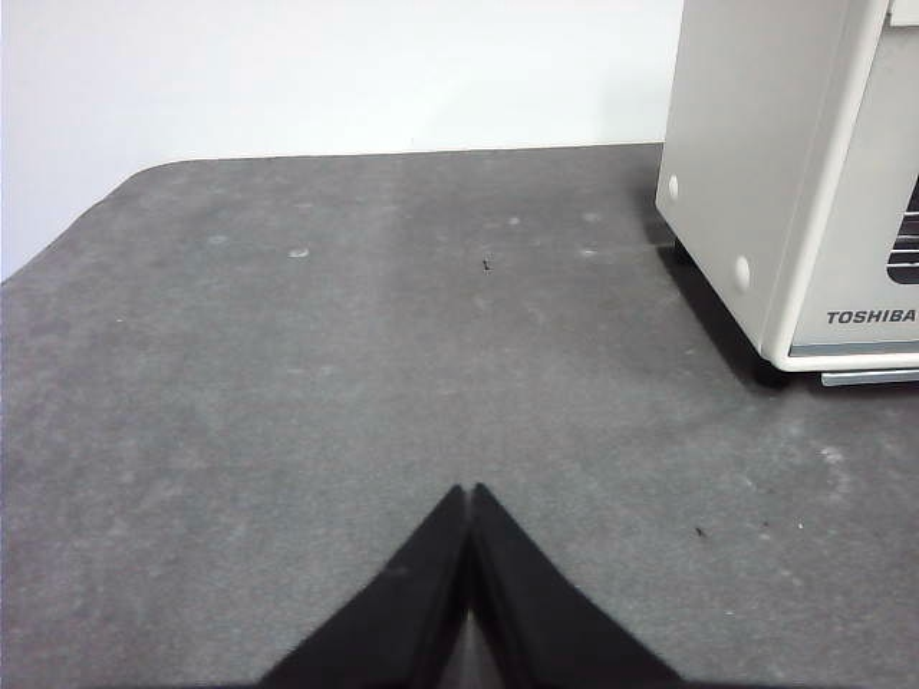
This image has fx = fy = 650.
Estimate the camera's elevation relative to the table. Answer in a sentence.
The lens's height over the table is 0.212 m.
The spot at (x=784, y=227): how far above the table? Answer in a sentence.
The spot at (x=784, y=227) is 0.092 m above the table.
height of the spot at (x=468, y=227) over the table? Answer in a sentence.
Measured up from the table, the spot at (x=468, y=227) is at 0.000 m.
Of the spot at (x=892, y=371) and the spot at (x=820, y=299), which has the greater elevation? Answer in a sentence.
The one that's higher is the spot at (x=820, y=299).
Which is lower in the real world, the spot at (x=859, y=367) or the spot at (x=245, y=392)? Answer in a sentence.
Of the spot at (x=859, y=367) and the spot at (x=245, y=392), the spot at (x=245, y=392) is lower.
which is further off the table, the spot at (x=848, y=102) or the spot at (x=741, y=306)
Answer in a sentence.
The one that's higher is the spot at (x=848, y=102).
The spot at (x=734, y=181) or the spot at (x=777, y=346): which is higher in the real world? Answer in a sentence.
The one that's higher is the spot at (x=734, y=181).
